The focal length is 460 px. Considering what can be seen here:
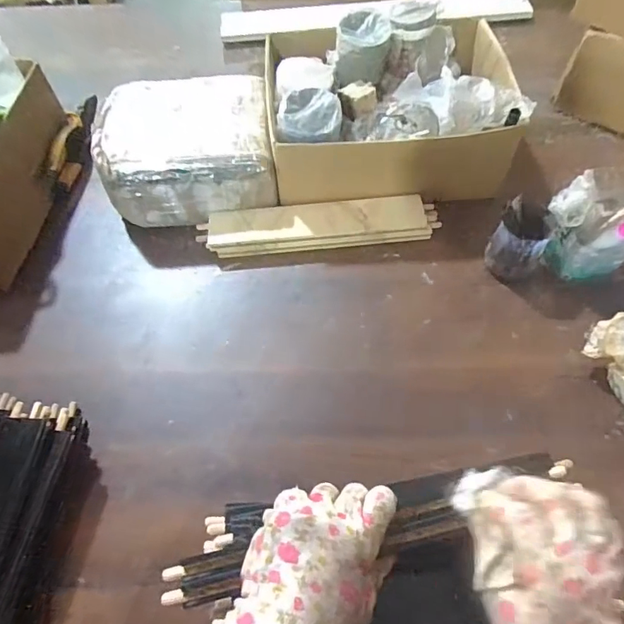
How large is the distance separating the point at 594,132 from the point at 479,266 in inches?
12.38

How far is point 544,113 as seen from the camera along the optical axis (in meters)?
0.745

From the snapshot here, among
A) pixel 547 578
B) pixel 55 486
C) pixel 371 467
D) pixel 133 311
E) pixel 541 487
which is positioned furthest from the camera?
pixel 133 311

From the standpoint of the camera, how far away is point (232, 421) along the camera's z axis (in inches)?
20.35

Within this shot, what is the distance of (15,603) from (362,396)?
14.90 inches

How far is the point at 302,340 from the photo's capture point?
22.31 inches

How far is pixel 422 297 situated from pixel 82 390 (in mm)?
417

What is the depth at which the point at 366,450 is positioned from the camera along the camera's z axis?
0.517 m

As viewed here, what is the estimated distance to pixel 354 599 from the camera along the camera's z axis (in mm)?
289

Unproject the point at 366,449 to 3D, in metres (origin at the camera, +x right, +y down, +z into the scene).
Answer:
(0.061, 0.154, 0.518)

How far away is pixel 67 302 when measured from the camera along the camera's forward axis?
0.568 meters

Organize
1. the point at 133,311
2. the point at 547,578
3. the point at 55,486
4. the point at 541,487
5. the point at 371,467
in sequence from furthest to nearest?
the point at 133,311 → the point at 371,467 → the point at 55,486 → the point at 541,487 → the point at 547,578

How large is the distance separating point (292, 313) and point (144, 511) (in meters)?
0.269

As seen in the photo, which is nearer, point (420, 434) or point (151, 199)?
point (420, 434)

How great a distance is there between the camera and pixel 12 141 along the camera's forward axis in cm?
58.4

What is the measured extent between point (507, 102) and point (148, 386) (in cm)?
55.7

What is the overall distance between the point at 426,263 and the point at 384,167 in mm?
136

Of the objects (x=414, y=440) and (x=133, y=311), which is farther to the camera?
(x=133, y=311)

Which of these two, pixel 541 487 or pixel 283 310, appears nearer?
pixel 541 487

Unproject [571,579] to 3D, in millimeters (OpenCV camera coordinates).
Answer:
(150, 154, 266)

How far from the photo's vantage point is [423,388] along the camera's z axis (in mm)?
533

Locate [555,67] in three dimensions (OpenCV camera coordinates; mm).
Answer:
(414, -415, 785)

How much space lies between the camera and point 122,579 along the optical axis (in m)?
0.432
